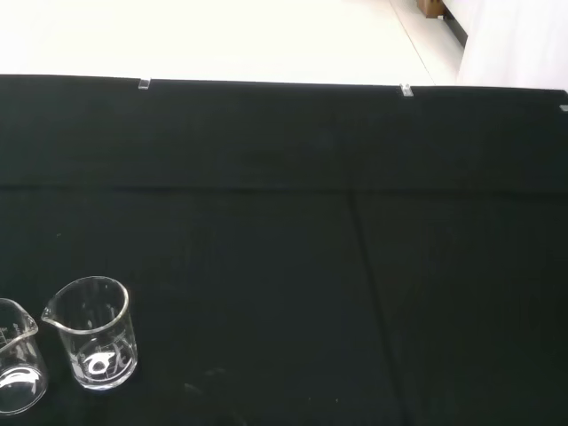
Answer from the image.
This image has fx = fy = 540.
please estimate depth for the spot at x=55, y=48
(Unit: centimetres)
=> ~264.7 centimetres
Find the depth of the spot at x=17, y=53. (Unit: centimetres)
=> ~257.4 centimetres
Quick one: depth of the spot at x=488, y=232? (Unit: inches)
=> ~29.4 inches
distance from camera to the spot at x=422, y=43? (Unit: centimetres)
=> ~308.1 centimetres
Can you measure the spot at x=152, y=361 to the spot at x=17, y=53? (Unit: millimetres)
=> ~2477 millimetres
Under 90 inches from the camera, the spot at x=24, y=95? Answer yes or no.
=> yes
